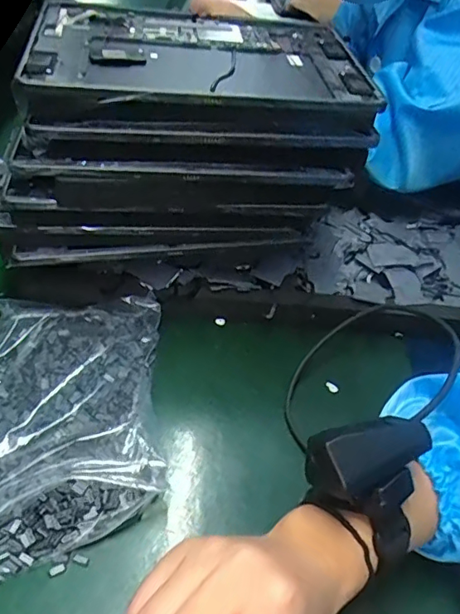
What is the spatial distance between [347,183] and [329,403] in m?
0.185

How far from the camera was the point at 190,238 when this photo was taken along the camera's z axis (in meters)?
0.434

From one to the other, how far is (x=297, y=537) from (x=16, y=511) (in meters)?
0.188

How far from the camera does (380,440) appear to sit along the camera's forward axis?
10.95 inches

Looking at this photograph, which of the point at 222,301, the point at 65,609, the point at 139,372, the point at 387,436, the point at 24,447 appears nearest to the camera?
the point at 387,436

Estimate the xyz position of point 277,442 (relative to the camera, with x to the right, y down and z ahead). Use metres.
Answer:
(0.038, 0.110, 0.418)

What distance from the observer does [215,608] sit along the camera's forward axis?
197 mm

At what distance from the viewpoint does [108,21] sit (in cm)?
44.1

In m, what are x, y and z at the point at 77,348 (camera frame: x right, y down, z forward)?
(-0.127, 0.035, 0.434)

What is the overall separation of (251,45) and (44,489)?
0.382 meters

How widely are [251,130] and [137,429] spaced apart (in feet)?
0.771

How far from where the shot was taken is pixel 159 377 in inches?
16.97

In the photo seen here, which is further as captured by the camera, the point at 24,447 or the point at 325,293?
the point at 325,293

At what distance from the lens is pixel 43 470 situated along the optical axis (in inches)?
14.14

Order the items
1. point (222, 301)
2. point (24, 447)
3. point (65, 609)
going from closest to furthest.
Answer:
point (65, 609)
point (24, 447)
point (222, 301)

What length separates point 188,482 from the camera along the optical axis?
0.372 m

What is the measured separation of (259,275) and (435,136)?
0.789ft

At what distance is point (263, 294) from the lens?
0.489 m

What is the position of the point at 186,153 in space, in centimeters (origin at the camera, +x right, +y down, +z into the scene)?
(-3.1, -11.0, 37.3)

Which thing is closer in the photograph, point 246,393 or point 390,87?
point 246,393

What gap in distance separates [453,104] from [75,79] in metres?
0.347

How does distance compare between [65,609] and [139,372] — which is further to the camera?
[139,372]

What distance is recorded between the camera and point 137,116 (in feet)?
1.153
